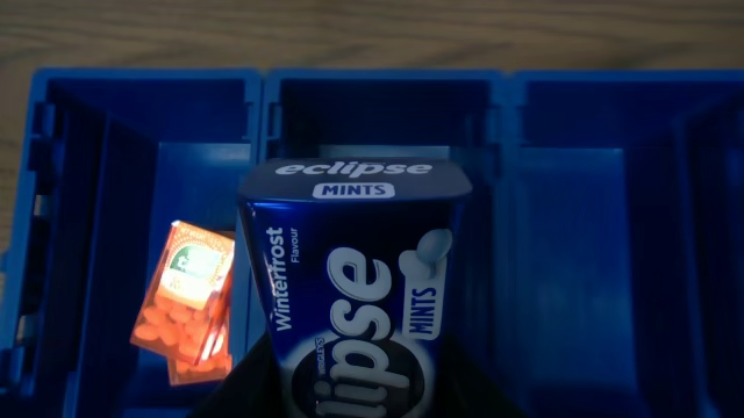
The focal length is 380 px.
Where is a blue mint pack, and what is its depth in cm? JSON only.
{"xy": [350, 221], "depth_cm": 5.9}
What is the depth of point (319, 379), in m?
0.071
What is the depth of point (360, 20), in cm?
25.4
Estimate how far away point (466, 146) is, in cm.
19.1
